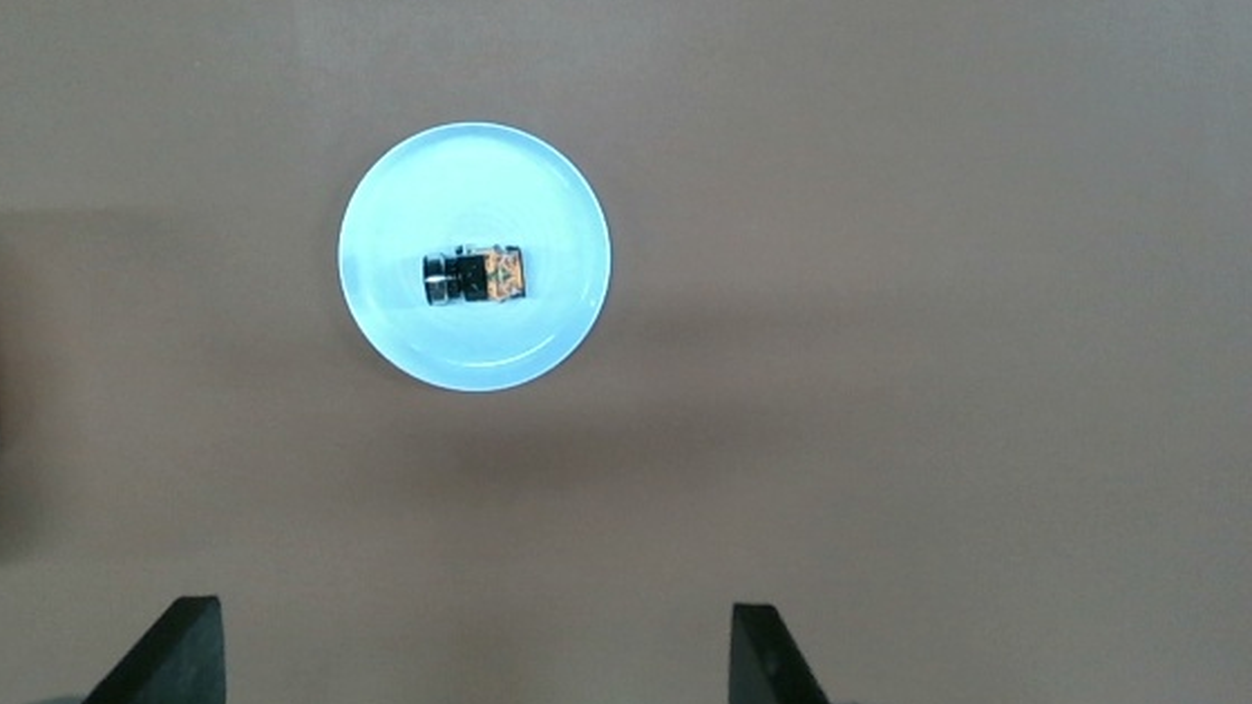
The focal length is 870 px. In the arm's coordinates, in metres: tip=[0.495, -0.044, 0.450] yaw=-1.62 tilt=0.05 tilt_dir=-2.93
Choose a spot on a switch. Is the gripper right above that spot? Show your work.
Switch: at (479, 280)
Spot straight below the gripper: (511, 293)
Gap right in the picture ≈ -0.021 m
Gap up in the picture ≈ 0.009 m
Picture right, in the arm's axes = (cos(yaw), sin(yaw)) = (cos(-1.62), sin(-1.62)) = (-0.049, -0.999)
Picture up, in the arm's axes = (-sin(yaw), cos(yaw)) = (0.999, -0.049)
Move = gap right × picture right + gap up × picture up = -0.021 × (-0.049, -0.999) + 0.009 × (0.999, -0.049) = (0.010, 0.021) m
New position = tip + move = (0.495, -0.044) + (0.010, 0.021) = (0.505, -0.023) m
Distance to move = √(0.010² + 0.021²) = 0.023 m
Lined up (within 0.02 m)? 0.023 ≥ 0.02, so no
